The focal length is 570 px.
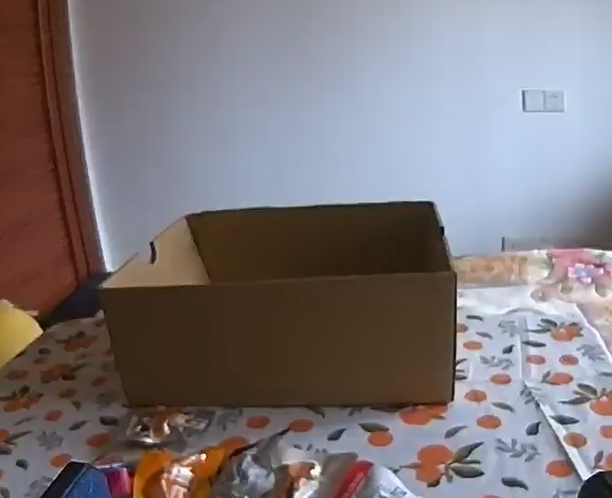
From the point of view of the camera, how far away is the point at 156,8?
2.163 metres

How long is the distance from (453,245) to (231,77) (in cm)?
113.6

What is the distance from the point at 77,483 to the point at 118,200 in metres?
2.504

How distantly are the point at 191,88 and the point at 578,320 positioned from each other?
198.6 cm

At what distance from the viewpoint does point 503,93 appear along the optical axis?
204.1cm

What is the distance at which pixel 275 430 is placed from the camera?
452 mm

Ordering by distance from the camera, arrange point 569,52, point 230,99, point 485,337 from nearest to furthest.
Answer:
1. point 485,337
2. point 569,52
3. point 230,99

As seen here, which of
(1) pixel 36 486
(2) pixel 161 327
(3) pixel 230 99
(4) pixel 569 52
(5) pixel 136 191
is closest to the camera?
(1) pixel 36 486

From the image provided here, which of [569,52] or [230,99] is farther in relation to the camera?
[230,99]

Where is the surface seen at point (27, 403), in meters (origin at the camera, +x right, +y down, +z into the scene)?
(-0.291, 0.153, 0.519)

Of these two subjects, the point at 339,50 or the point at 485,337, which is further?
the point at 339,50

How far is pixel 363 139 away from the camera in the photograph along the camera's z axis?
2197 mm

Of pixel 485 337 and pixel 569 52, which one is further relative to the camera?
pixel 569 52

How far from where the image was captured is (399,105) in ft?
6.995

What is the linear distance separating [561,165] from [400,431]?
195.7 centimetres

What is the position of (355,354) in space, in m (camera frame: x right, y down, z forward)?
(0.040, 0.086, 0.453)

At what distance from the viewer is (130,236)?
249.7 cm

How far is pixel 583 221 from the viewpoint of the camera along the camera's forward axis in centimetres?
212.9

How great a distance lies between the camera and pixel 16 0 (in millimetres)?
1136

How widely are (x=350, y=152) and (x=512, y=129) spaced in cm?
64.9

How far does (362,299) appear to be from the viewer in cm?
43.6

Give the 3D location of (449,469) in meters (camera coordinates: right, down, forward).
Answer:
(0.104, 0.160, 0.380)

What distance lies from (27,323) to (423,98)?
1712 mm
